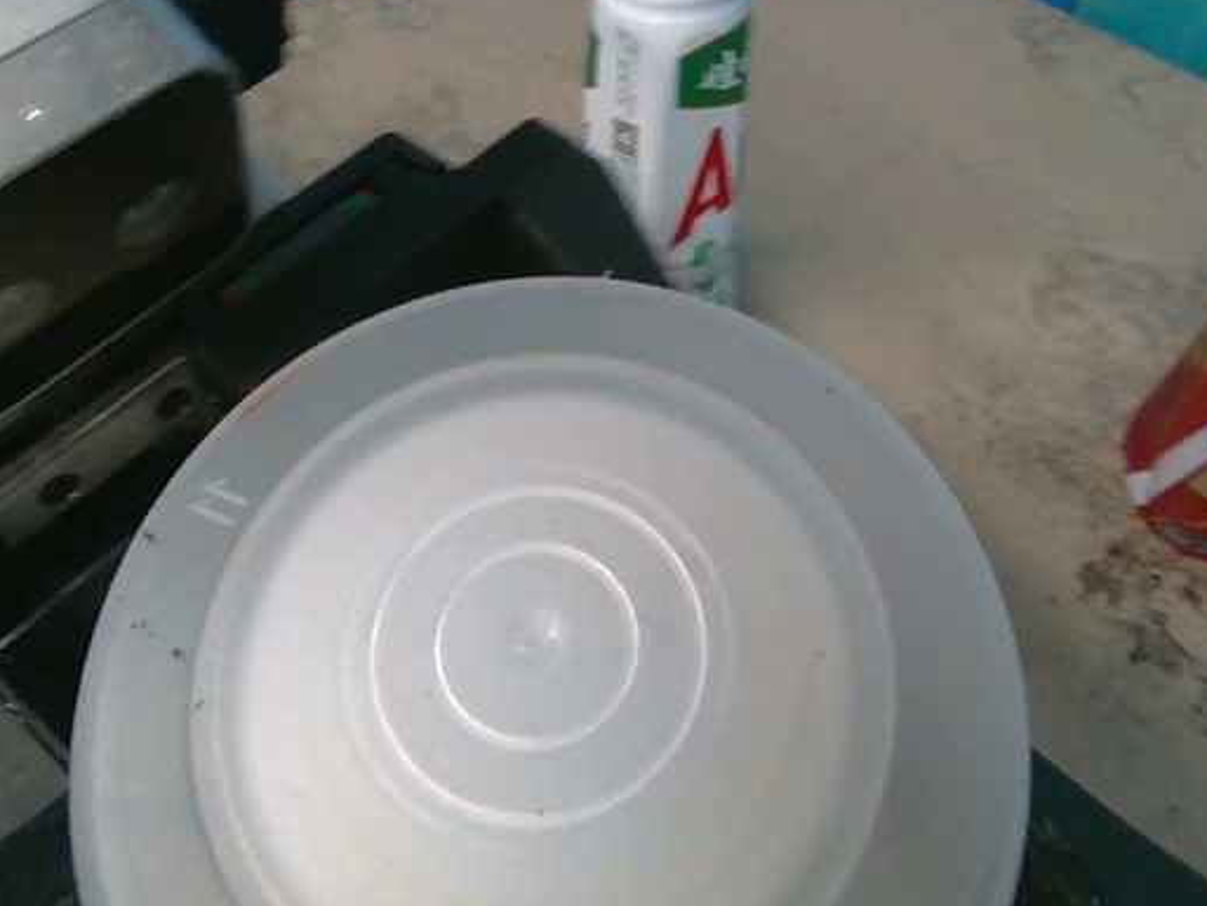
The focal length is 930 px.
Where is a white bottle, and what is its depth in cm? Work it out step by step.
Position in the image: (674, 78)
Edge pixels: (587, 57), (749, 65)
Apparent size = sqrt((749 - 587)**2 + (65 - 57)**2) = 162 px
Real size ~ 5.4 cm
Distance = focal length * real size / apparent size = 930 * 5.4 / 162 = 31.0 cm
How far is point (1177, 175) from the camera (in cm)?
47.1
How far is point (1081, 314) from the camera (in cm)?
41.1
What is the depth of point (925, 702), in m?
0.064
